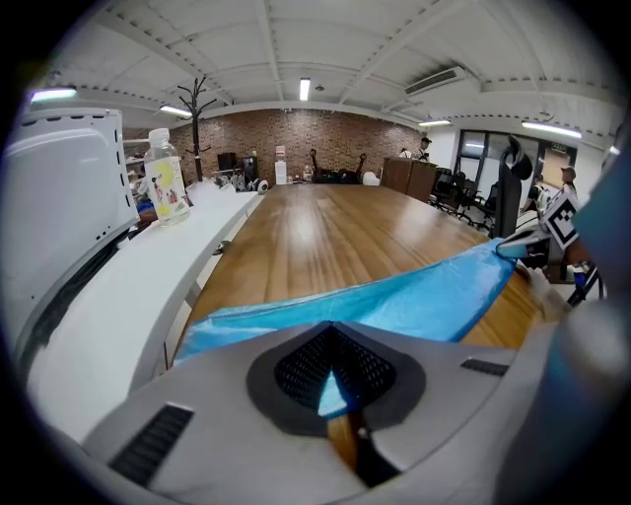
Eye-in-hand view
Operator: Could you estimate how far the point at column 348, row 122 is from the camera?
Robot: 3667 mm from the camera.
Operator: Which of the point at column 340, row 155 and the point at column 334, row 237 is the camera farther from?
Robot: It's the point at column 340, row 155.
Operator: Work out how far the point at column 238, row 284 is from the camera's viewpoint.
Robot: 141 mm, roughly.
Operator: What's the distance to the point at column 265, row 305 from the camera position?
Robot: It's about 122 mm away.
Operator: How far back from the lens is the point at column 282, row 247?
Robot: I'd estimate 207 mm.
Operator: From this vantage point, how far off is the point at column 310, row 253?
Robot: Roughly 196 mm.
